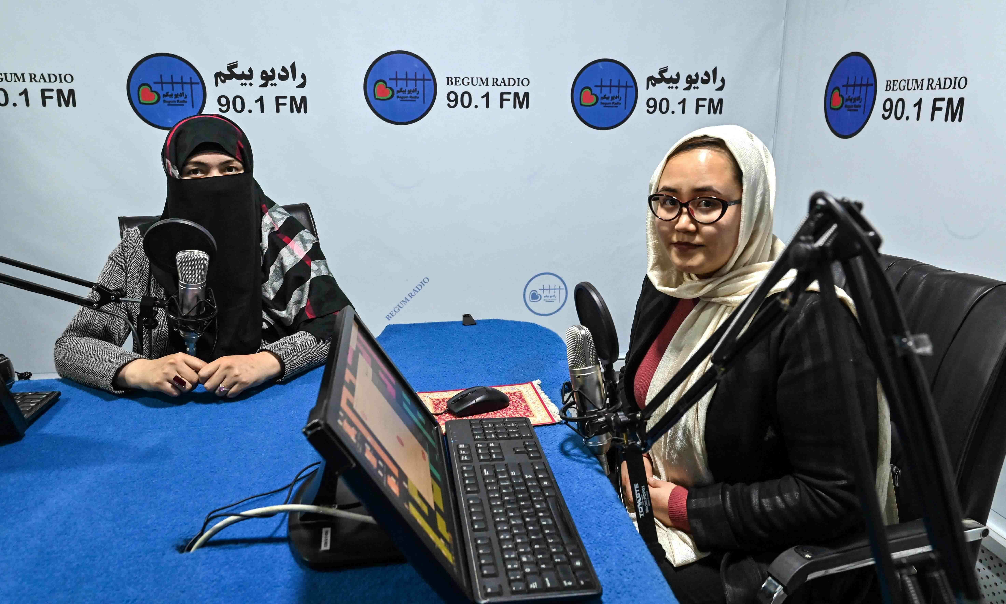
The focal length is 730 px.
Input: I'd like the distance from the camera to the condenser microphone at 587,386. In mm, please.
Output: The depth of the condenser microphone at 587,386 is 940 mm.
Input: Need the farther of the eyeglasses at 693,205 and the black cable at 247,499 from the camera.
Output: Measured from the camera, the farther of the eyeglasses at 693,205 and the black cable at 247,499 is the eyeglasses.
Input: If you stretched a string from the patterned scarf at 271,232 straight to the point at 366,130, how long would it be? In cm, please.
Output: Straight-line distance, the patterned scarf at 271,232 to the point at 366,130: 74 cm.
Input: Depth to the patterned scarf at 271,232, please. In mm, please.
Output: The camera is separated from the patterned scarf at 271,232 by 1542 mm.
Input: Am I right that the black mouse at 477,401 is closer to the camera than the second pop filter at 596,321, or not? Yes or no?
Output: No.
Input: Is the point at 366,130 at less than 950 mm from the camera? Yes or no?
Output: No.
